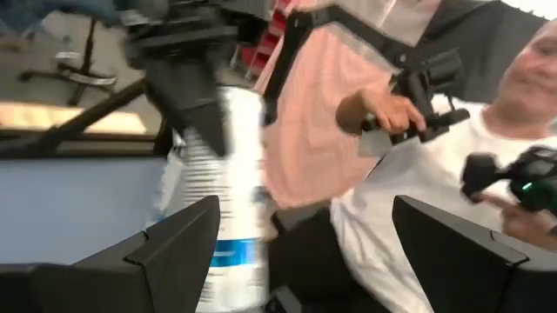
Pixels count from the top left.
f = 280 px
Q: Right or left: which way to slide the gripper toward the white can located at (210, 182)?
Options: right | left
A: left
Q: distance from camera to the white can located at (210, 182)?
Options: 1.8 in | 7.3 in | 3.7 in
A: 7.3 in
